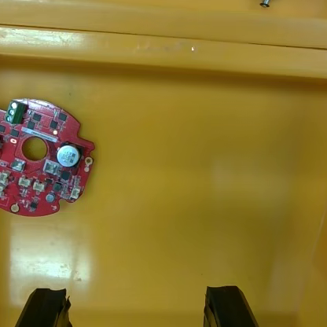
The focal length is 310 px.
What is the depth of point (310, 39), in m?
0.168
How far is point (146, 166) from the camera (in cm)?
25.3
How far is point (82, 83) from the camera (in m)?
0.232
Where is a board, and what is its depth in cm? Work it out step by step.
Location: (29, 157)
Edge pixels: (11, 211), (47, 102)
Apparent size = sqrt((47 - 11)^2 + (211 - 102)^2) = 115 px
Physical size: about 9.0 cm
Distance from the camera = focal length * physical size / apparent size = 310 * 9.0 / 115 = 24.3 cm
